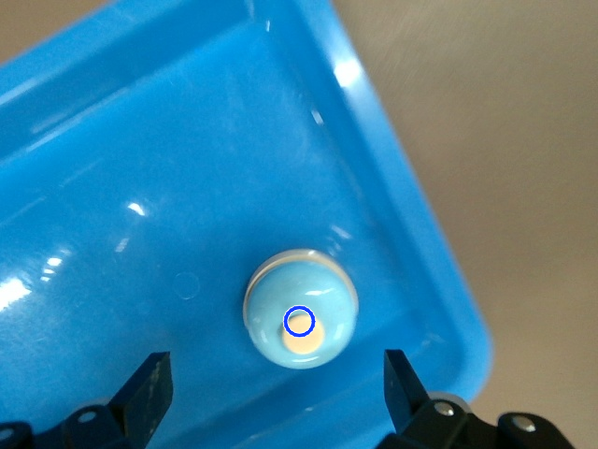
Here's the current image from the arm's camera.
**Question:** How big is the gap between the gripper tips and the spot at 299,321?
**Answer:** 0.8 inches

